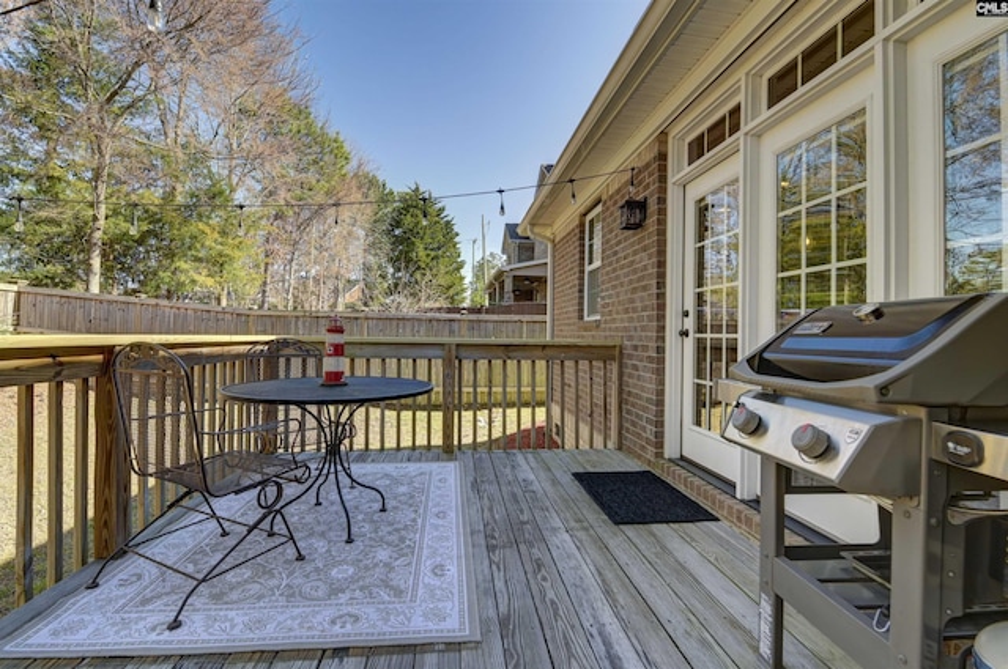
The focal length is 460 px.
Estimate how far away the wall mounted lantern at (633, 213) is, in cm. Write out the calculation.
Opposite edges: (632, 198), (632, 230)
Actual span ≈ 25.1 cm
Apparent span = 230 - 198 = 32 px
Distance = focal length * actual span / apparent span = 460 * 25.1 / 32 = 360.8 cm
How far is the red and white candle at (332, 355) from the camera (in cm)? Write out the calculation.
Opposite edges: (334, 317), (334, 385)
Actual span ≈ 36.2 cm
Apparent span = 385 - 317 = 68 px
Distance = focal length * actual span / apparent span = 460 * 36.2 / 68 = 244.9 cm
